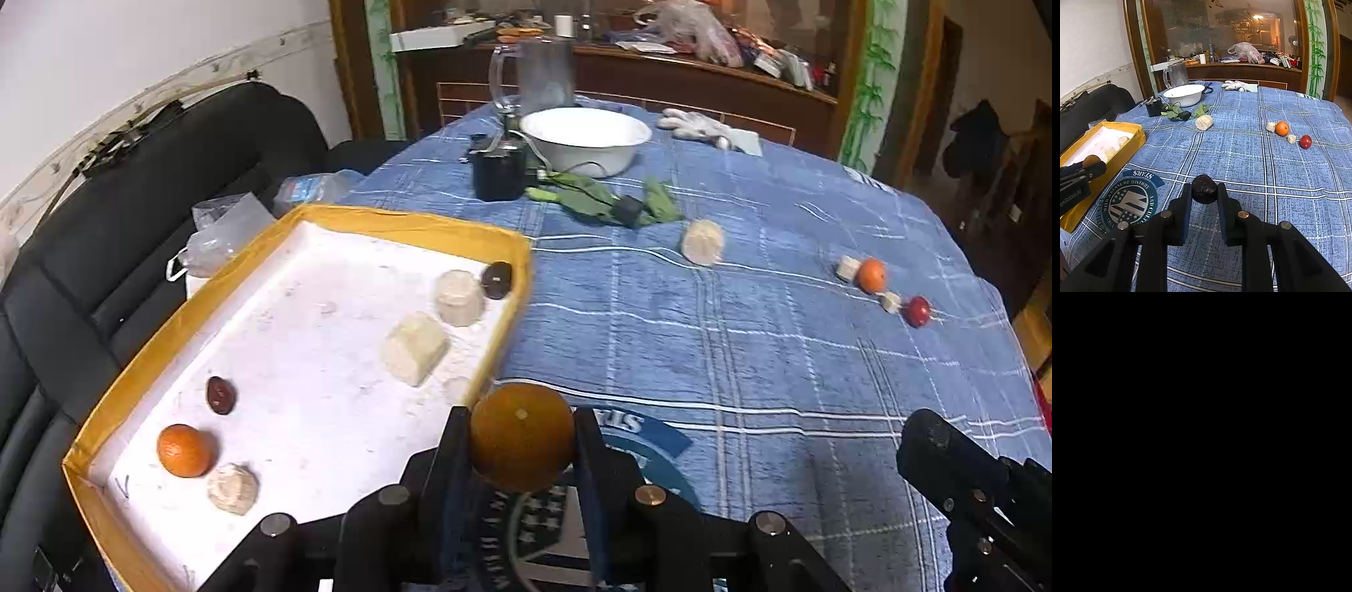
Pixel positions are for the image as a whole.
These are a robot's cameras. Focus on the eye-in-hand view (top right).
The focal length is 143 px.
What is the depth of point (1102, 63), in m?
0.958
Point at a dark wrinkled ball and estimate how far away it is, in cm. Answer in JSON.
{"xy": [1203, 189], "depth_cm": 11.1}
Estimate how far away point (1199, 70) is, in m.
0.909
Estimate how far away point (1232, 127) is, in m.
0.351
